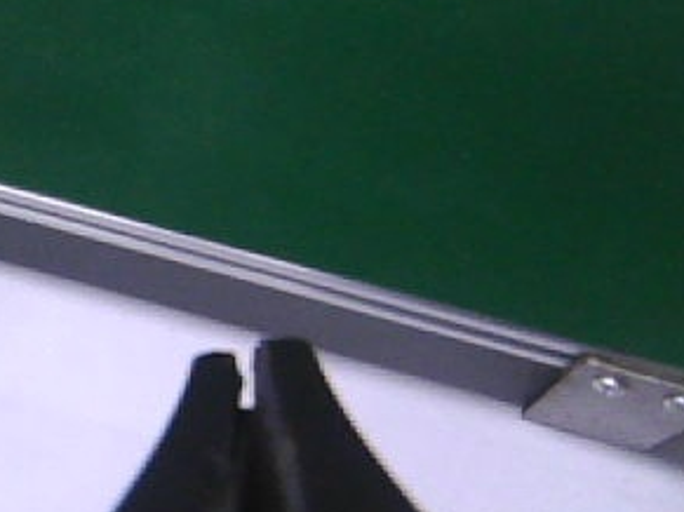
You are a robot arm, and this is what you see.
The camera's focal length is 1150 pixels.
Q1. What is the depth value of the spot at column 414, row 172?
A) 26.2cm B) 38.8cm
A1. A

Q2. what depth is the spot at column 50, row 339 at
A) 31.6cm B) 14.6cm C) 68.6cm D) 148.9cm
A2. A

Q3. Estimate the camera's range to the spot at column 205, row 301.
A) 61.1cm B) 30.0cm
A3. B

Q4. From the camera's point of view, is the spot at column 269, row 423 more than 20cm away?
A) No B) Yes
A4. A

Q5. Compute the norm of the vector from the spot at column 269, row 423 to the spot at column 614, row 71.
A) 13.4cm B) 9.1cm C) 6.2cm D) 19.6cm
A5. D

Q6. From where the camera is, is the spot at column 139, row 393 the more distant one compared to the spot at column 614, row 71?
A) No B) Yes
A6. B

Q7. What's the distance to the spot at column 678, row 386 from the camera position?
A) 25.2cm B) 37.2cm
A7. A

